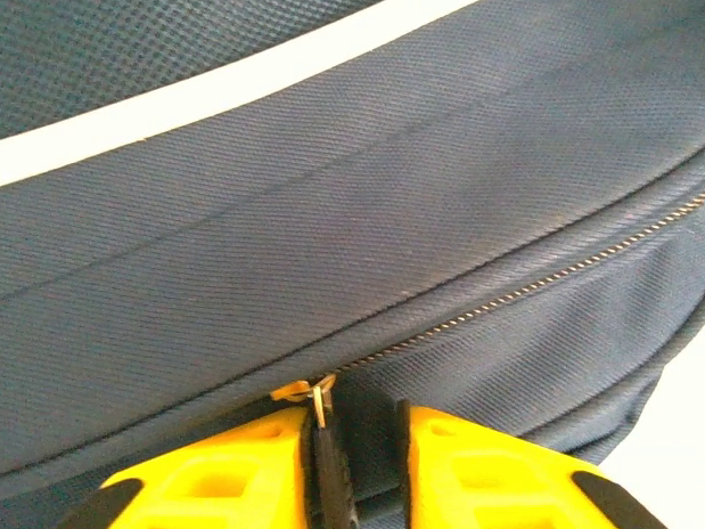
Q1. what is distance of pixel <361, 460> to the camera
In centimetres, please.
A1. 10.6 centimetres

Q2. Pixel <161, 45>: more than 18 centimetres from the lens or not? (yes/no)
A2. No

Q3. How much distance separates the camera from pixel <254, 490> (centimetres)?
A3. 6.0 centimetres

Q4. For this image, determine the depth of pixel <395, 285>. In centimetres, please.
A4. 9.9 centimetres

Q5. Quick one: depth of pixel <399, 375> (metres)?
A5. 0.102 metres

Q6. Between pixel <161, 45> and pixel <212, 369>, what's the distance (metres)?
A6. 0.061 metres

